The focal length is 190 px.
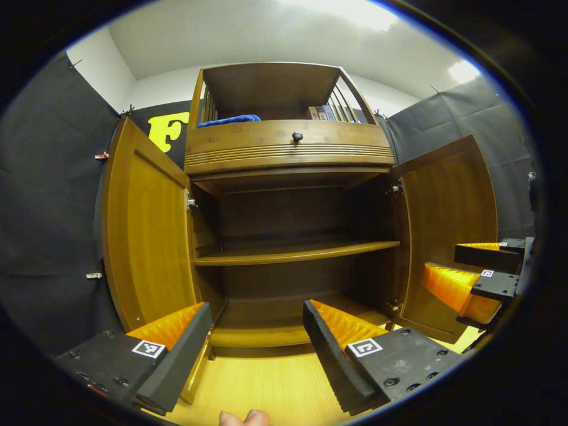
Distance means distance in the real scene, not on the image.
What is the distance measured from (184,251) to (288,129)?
0.424 metres

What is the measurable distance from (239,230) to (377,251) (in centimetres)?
56.7

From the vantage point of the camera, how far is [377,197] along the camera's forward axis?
1.877 feet

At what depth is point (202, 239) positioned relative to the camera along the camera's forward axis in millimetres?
509

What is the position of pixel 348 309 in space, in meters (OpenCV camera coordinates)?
(0.256, 0.401, 0.592)

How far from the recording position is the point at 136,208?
6.81 inches

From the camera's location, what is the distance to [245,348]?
42.3 cm

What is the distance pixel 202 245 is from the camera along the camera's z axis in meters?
0.491

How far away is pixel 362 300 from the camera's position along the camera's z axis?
65.9 cm

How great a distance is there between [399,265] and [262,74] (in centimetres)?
92.9

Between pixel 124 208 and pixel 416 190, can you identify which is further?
pixel 416 190

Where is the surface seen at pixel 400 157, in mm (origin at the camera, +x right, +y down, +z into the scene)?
(805, -417, 1062)

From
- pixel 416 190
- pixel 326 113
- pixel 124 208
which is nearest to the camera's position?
pixel 124 208

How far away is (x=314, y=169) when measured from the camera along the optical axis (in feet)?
1.522

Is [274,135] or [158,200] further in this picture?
[274,135]

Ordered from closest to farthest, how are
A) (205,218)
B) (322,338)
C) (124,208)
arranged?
(322,338) → (124,208) → (205,218)

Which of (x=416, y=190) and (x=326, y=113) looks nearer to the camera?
(x=416, y=190)

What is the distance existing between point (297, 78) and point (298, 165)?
56.9 cm

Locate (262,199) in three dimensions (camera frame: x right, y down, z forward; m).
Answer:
(-0.092, -0.070, 0.832)

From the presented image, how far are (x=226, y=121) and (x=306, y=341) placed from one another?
0.761 metres

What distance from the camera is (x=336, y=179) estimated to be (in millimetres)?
609

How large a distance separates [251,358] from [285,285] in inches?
17.11

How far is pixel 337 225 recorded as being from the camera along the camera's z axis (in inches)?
33.98
